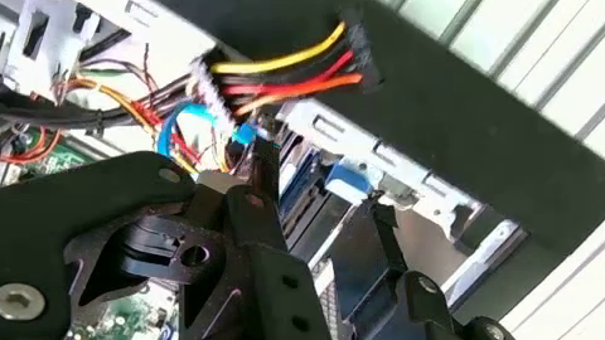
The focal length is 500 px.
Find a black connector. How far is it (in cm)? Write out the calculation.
Location: (349, 14)
Opposite edges: (347, 7), (373, 89)
Apparent size = sqrt((373 - 347)^2 + (89 - 7)^2) = 86 px
Actual size: about 2.3 cm
Distance = focal length * actual size / apparent size = 500 * 2.3 / 86 = 13.4 cm
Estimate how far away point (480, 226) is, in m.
0.191
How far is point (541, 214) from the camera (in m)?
0.182
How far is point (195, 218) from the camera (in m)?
0.106
